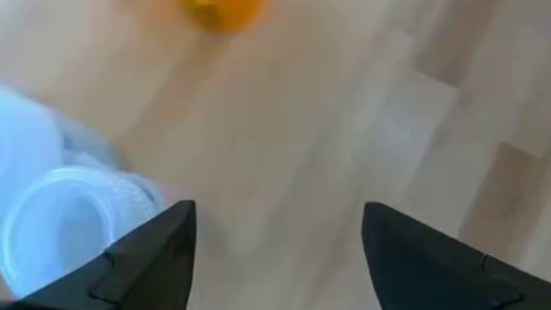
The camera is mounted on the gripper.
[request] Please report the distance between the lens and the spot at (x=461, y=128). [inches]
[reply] 12.1 in.
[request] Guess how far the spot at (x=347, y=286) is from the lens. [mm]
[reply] 294 mm.
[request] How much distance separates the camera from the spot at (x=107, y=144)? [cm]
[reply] 15.3 cm.
